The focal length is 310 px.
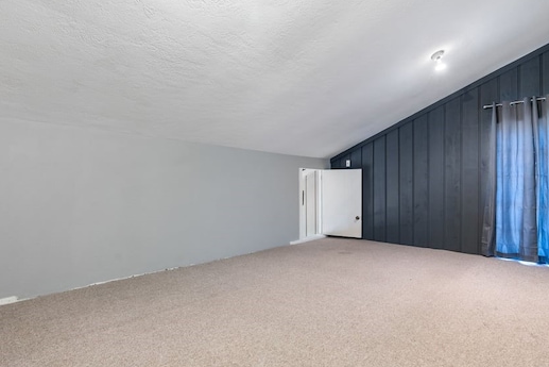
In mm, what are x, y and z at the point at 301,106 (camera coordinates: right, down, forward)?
(318, -932, 3849)

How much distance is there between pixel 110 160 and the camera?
330 cm

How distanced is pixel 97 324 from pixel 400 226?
4.79 m

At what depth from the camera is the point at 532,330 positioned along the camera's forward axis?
85.5 inches

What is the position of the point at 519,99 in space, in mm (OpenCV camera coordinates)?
(3266, -1117, 4316)

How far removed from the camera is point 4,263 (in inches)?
103

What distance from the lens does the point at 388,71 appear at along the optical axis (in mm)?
3573

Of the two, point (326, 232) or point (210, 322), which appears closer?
point (210, 322)

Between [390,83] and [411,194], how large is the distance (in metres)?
2.23

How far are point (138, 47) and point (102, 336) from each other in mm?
2014

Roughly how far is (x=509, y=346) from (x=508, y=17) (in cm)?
308

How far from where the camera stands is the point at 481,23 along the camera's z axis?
3199mm

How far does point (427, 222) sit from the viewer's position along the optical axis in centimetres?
519

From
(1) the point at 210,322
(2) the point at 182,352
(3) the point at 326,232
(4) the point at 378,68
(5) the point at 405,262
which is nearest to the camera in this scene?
(2) the point at 182,352

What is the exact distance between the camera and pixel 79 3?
1.77m

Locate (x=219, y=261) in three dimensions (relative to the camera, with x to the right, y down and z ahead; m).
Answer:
(-0.76, 1.07, 4.26)

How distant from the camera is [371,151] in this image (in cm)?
589

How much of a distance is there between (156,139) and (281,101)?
155cm

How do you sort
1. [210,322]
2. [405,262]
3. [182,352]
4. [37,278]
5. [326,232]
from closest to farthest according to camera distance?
[182,352], [210,322], [37,278], [405,262], [326,232]

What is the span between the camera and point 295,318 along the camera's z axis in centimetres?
234

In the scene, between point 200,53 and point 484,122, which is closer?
point 200,53

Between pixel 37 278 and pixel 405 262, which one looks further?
pixel 405 262

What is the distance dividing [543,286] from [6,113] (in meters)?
5.20
